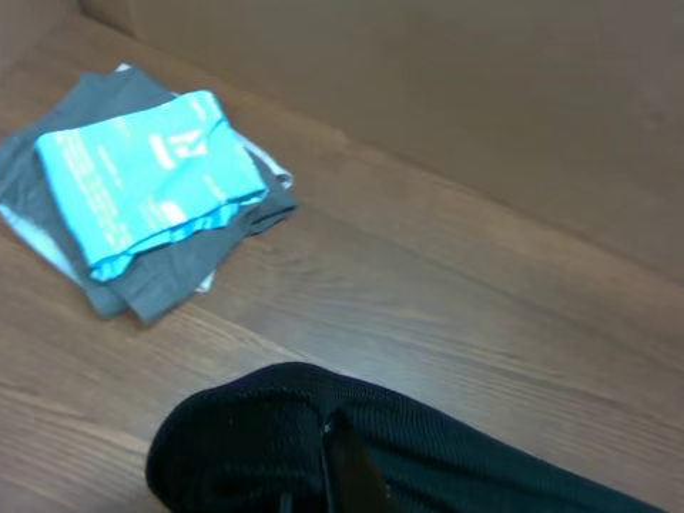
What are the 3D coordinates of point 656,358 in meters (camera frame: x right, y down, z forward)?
(0.468, 0.152, 0.718)

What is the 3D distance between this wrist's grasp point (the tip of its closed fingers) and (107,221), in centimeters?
45.9

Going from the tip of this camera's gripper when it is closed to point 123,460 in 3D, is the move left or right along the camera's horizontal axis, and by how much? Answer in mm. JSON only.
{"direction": "left", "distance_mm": 222}

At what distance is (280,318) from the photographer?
23.02 inches

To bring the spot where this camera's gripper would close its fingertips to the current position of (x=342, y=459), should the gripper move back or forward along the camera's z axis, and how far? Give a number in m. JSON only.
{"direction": "back", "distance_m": 0.028}

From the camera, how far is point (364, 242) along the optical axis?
67.3 cm

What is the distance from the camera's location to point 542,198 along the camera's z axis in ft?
2.430

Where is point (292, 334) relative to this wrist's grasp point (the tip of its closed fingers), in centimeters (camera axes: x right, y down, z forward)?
(-5.5, 6.4, 48.6)

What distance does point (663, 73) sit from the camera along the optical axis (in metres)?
0.528

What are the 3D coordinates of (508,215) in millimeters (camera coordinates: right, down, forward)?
(268, -66, 771)

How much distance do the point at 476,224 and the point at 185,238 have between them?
450mm

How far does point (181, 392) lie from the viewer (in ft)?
1.681

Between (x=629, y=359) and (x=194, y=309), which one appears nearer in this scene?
(x=194, y=309)

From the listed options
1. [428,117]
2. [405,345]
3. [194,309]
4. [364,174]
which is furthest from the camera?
[364,174]

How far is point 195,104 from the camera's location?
57.7 centimetres

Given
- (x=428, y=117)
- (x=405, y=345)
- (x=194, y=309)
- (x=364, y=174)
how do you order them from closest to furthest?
(x=194, y=309) → (x=405, y=345) → (x=428, y=117) → (x=364, y=174)

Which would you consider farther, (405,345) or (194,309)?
(405,345)

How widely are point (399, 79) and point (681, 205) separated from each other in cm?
42.8

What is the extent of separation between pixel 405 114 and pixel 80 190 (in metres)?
0.448

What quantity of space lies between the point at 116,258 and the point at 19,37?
420 mm

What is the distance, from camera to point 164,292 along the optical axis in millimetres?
498

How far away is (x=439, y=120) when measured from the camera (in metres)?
0.677

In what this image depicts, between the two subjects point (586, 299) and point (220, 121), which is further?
point (586, 299)

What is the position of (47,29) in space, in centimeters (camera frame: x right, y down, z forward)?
(-45.6, -35.3, 68.2)

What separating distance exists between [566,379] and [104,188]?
644 millimetres

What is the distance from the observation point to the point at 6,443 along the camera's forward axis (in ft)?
1.453

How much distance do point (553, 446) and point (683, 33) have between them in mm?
490
